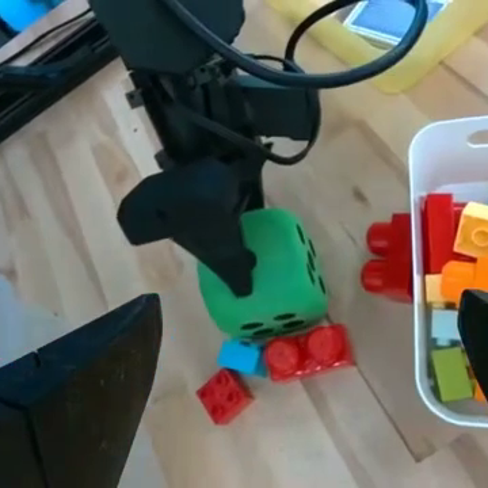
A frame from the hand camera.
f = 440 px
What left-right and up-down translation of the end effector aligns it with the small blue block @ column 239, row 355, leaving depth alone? 4.2 centimetres to the left and 14.5 centimetres down to line up with the small blue block @ column 239, row 355.
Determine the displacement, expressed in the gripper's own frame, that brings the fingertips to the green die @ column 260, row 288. The fingertips will meet the green die @ column 260, row 288 after a gripper-frame move of 2.4 centimetres to the left, 8.1 centimetres down and 18.1 centimetres forward.
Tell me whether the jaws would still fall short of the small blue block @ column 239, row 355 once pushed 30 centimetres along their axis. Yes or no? no
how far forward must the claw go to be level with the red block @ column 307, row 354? Looks like 18.2 centimetres.
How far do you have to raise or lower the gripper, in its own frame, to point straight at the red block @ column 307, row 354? About 13.6 centimetres down.
